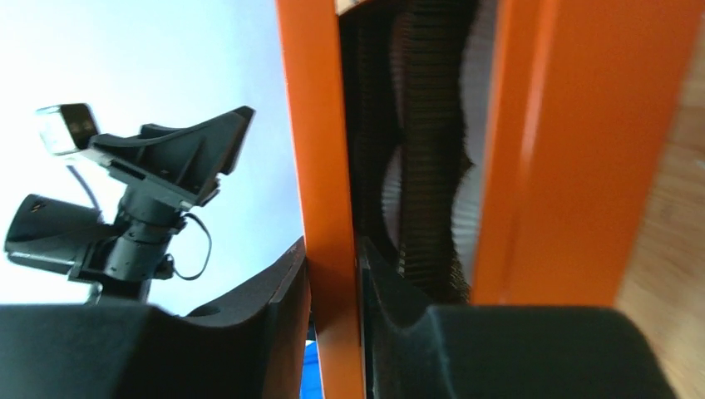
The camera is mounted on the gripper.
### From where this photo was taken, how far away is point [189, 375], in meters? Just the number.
0.047

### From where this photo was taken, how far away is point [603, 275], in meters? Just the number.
0.125

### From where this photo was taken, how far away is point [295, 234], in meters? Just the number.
0.830

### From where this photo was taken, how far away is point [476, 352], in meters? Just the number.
0.031

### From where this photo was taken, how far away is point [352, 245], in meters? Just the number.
0.114

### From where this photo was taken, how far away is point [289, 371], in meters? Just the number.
0.104

